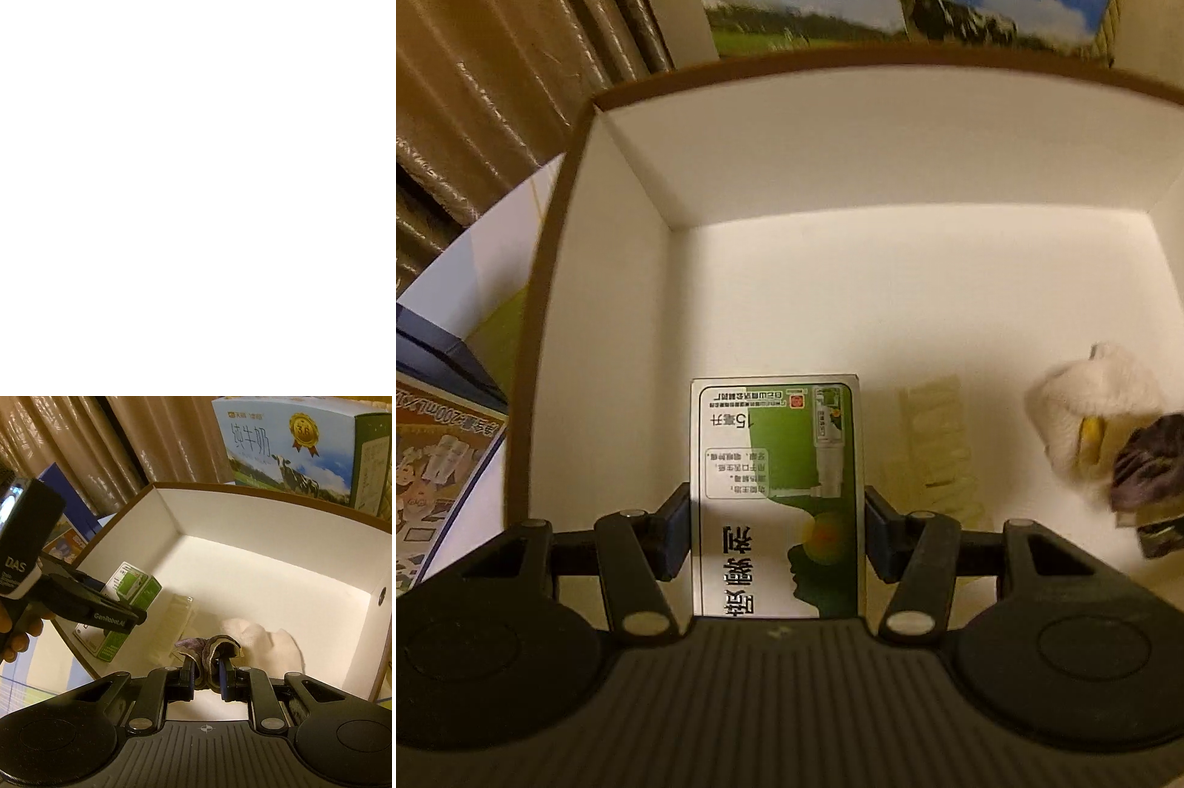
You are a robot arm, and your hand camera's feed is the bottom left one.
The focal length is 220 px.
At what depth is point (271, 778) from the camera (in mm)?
34

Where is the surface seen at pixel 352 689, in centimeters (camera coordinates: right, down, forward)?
(13.2, 8.1, 14.4)

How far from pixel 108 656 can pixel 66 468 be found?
1617 millimetres

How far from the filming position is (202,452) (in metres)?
1.161

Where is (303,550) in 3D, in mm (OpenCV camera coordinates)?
(131, -53, 253)

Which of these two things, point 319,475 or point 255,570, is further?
point 255,570

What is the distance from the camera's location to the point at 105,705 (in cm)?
6.1

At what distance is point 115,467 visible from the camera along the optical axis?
1.225m

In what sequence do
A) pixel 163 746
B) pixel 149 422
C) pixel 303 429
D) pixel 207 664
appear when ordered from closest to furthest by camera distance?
1. pixel 163 746
2. pixel 207 664
3. pixel 303 429
4. pixel 149 422

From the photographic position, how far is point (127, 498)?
1.437m

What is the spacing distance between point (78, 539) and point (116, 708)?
1.212ft

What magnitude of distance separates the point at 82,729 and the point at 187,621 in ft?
0.800

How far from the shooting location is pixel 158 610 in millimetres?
321

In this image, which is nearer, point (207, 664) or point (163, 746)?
point (163, 746)

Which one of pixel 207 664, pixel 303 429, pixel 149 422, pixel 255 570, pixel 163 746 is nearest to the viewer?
pixel 163 746

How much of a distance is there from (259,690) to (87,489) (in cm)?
177.2

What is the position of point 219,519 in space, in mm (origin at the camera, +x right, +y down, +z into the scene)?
(31, -103, 305)

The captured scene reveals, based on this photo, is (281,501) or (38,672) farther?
(38,672)

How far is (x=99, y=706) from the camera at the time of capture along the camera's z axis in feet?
0.197

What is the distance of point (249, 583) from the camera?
299mm

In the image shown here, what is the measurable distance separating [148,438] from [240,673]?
140.3 cm

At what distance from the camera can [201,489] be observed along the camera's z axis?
10.83 inches

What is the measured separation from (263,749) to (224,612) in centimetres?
24.5
